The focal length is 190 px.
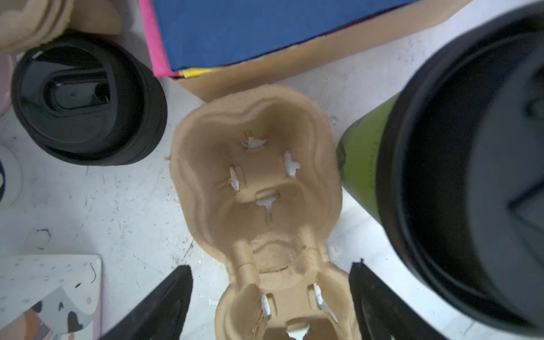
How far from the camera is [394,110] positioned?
2.39 inches

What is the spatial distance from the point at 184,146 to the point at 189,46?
0.055m

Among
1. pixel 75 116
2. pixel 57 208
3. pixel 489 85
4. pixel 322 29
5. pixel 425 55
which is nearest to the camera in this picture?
pixel 489 85

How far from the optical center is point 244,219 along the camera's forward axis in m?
0.156

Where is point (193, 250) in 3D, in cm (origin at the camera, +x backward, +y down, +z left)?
(-17.5, 7.2, 6.9)

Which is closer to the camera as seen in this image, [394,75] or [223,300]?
[223,300]

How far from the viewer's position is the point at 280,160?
163 mm

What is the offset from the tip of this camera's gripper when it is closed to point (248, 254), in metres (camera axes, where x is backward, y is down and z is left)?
(-0.035, 0.006, 0.015)

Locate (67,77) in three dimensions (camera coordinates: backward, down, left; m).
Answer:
(-0.129, -0.056, 0.137)

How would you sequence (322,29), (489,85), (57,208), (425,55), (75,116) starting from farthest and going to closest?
(57,208)
(425,55)
(75,116)
(322,29)
(489,85)

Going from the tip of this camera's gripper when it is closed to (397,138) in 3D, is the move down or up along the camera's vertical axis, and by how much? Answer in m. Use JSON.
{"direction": "up", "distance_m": 0.058}

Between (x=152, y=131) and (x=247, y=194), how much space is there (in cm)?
9.1

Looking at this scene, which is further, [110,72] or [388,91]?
[388,91]

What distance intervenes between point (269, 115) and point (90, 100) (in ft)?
0.406

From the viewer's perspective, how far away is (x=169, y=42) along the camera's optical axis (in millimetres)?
105

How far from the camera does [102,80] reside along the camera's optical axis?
0.131 meters

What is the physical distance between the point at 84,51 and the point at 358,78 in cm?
20.2

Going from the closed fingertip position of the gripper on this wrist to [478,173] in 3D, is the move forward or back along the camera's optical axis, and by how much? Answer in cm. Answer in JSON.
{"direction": "back", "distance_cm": 5.3}

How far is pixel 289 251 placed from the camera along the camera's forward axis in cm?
12.9

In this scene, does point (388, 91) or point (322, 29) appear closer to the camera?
point (322, 29)

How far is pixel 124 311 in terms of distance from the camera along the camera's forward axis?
0.183 m

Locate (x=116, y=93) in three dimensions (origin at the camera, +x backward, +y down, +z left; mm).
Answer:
(-124, -44, 100)

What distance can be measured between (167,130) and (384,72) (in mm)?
191

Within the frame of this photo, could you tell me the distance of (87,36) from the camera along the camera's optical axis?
0.130 metres

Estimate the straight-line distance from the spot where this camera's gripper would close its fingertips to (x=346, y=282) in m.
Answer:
0.058

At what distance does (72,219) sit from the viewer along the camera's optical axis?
0.179m

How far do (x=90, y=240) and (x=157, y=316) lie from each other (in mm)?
169
